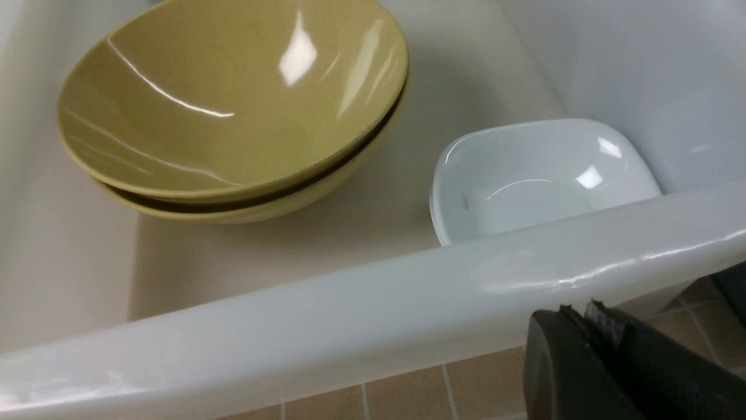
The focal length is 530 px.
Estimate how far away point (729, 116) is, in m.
0.251
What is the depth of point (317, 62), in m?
0.411
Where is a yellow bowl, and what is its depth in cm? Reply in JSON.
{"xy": [229, 95], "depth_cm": 42.2}
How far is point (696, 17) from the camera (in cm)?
25.9
